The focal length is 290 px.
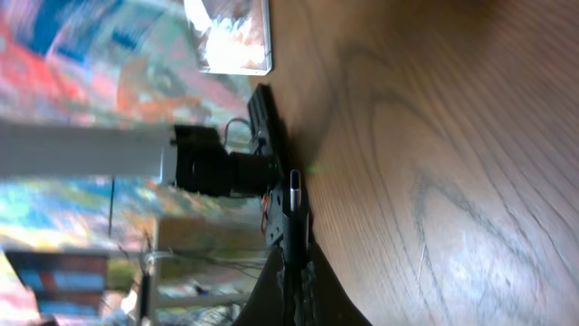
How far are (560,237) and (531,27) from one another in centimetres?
13.9

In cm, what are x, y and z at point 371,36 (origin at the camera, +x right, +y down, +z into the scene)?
(9.8, -14.4, 33.7)

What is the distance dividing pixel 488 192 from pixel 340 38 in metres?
0.27

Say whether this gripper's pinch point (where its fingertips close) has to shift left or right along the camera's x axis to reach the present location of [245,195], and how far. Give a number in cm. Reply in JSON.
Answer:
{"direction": "left", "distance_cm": 5.7}

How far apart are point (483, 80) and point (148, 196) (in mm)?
1455

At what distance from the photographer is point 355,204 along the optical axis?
31.9 centimetres

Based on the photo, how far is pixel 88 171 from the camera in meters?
0.32

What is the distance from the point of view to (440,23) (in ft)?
0.86

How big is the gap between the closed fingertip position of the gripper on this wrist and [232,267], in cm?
212.9

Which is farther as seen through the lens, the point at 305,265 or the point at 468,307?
the point at 468,307

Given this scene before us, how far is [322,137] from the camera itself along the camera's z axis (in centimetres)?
38.9

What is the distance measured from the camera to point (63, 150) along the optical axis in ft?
0.99

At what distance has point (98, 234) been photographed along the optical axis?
5.237 ft

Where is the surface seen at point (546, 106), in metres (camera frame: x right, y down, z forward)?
(0.166, -0.035, 0.185)

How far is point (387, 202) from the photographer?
0.28 meters

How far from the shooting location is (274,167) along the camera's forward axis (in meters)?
0.43

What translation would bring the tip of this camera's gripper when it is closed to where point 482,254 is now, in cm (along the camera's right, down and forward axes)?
(13.8, 3.1, 10.9)

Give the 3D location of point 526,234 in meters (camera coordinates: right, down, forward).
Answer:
(0.152, 0.046, 0.184)

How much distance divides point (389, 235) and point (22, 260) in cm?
158.0

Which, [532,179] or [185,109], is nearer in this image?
[532,179]

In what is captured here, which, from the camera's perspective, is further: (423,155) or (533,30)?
(423,155)

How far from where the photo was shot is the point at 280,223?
38.4 cm

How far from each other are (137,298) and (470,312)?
142.7 centimetres

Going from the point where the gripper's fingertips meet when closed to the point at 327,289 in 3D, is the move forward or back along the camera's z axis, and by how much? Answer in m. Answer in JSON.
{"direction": "back", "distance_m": 0.030}

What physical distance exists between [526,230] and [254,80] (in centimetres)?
55.5

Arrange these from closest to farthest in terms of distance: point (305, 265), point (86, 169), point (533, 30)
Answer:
point (305, 265), point (533, 30), point (86, 169)

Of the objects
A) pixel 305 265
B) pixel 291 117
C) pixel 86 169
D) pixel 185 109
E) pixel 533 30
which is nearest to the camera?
pixel 305 265
